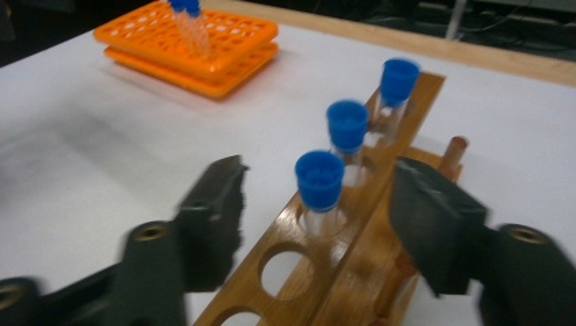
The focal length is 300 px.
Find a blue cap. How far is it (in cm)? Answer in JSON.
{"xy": [318, 167], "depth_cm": 10.1}
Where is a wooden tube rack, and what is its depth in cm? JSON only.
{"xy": [360, 261], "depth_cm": 18.7}
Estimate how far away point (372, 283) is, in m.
0.177
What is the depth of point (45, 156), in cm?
30.7
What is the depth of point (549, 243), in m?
0.059
